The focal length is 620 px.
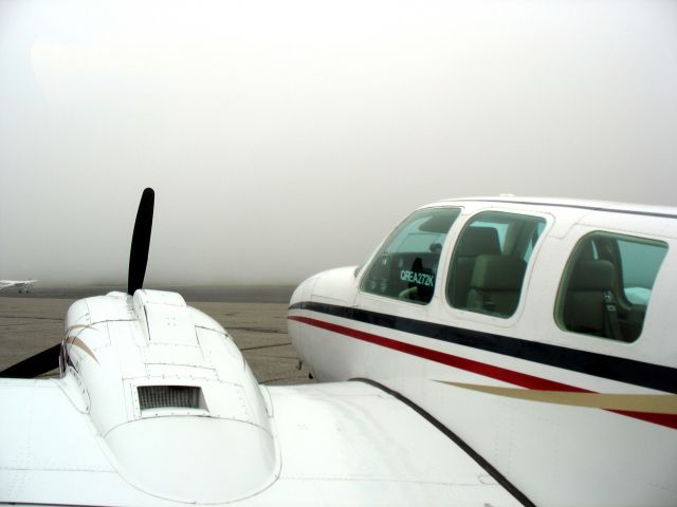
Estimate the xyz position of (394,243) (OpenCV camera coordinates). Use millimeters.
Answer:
(476, -86, 5301)

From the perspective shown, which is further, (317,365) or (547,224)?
(317,365)

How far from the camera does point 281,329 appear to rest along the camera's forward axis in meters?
16.6

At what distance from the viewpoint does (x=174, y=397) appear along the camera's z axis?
137 inches

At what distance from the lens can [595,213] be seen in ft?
11.3

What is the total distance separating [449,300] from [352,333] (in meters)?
1.33

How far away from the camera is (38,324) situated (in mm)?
17172

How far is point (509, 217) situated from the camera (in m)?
4.05

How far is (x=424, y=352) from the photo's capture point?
13.8ft

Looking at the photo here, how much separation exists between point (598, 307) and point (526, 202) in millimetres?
1065

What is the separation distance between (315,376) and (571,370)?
11.7 ft

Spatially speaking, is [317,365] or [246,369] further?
[317,365]

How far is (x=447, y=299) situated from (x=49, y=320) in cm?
1720

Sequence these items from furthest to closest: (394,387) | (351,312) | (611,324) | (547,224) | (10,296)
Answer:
1. (10,296)
2. (351,312)
3. (394,387)
4. (547,224)
5. (611,324)

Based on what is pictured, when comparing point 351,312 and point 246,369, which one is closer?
point 246,369

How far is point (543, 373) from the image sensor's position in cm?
324

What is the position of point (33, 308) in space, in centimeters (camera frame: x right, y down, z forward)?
(-1170, 213, 2372)

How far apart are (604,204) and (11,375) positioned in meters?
5.79

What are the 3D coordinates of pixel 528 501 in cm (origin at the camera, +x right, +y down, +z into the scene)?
(98, 128, 319)

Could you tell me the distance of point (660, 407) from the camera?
271 cm

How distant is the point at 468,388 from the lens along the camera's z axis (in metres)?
3.74

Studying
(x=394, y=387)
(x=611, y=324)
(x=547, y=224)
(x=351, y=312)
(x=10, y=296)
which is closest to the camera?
(x=611, y=324)

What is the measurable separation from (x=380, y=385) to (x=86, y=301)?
2.46 metres
